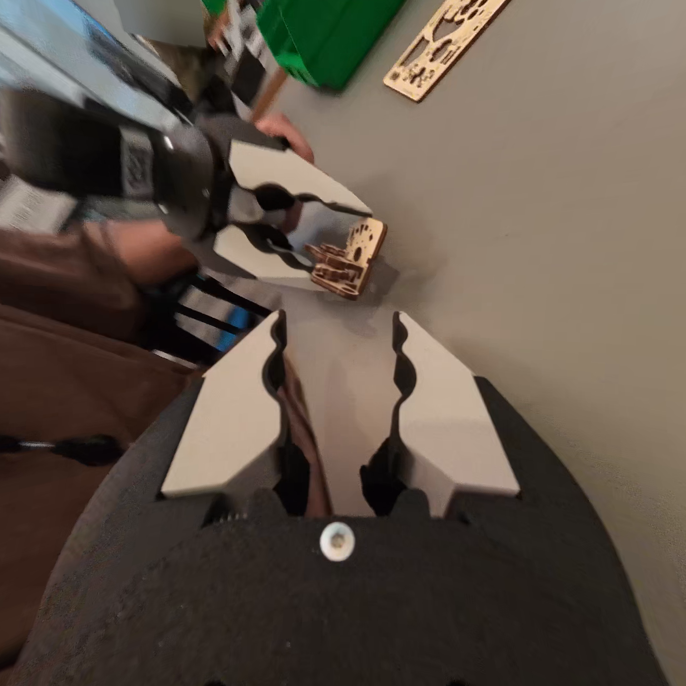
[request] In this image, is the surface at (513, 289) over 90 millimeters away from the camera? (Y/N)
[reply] Y
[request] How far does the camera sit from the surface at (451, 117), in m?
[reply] about 0.224 meters
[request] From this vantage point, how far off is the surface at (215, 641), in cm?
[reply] about 4.0 centimeters
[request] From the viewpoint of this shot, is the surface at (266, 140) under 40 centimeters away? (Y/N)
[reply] Y
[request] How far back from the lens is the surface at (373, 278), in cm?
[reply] about 22.3 centimeters
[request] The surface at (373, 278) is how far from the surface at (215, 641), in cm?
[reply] about 20.9 centimeters
